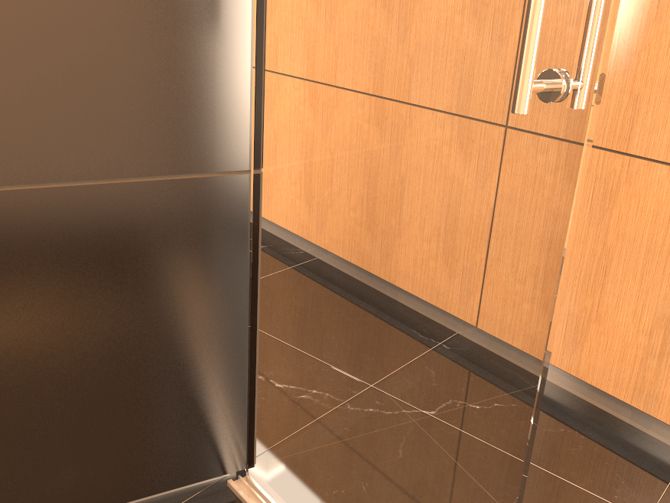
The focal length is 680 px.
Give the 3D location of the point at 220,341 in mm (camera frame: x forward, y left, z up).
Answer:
(1776, 297, -235)

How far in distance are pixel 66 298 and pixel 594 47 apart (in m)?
1.21

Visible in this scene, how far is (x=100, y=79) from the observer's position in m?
1.42

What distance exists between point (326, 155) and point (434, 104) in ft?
1.06

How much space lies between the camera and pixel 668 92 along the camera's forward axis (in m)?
2.01

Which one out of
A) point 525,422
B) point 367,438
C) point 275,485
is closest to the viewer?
point 525,422

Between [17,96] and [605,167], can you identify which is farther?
[605,167]

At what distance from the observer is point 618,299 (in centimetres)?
226

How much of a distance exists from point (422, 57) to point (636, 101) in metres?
1.25

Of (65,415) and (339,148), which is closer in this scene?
(339,148)

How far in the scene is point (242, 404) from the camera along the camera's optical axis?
74.0 inches

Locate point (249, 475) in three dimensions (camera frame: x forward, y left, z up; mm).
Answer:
(1945, 243, -639)

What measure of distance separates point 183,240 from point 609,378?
1.57 metres

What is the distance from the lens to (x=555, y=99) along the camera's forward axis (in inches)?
37.3

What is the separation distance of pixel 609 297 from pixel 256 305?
1262 millimetres

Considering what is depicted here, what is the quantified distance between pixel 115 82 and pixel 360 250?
63 cm

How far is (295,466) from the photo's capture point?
1728mm

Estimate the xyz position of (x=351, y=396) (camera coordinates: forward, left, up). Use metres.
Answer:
(1.48, -0.04, -0.32)

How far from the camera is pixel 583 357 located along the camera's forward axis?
2413 mm

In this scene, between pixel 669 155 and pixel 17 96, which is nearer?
pixel 17 96

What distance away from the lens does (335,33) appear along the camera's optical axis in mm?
1306

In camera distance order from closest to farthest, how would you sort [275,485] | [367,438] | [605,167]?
[367,438], [275,485], [605,167]

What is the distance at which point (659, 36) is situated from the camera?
1999mm
